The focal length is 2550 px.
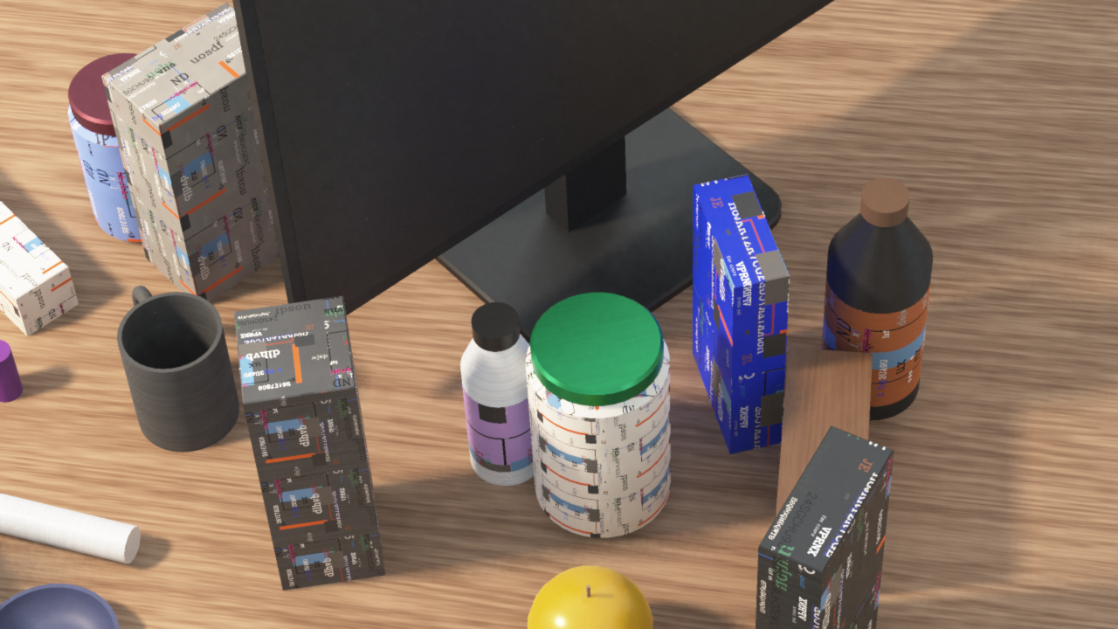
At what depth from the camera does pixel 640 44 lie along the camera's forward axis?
1721 millimetres

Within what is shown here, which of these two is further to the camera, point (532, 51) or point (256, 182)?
point (256, 182)

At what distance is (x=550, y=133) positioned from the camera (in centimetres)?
171.1

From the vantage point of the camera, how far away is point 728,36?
178.7 centimetres

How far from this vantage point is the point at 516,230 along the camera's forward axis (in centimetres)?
181.9

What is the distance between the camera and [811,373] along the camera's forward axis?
1.635 meters

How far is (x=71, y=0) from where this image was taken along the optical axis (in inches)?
79.11

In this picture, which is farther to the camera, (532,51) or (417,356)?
(417,356)

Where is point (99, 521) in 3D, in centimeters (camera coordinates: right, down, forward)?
(-29.7, 13.4, 164.8)

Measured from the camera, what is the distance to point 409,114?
1596 mm

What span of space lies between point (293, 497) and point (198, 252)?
263 millimetres

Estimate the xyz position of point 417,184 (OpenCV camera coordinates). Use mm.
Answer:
(-92, -84, 1644)

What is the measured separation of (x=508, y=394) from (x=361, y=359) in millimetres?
182

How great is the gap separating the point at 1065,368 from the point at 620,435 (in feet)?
1.143

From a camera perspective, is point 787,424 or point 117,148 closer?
point 787,424

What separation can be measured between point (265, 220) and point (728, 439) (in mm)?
366

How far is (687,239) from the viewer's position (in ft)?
5.928
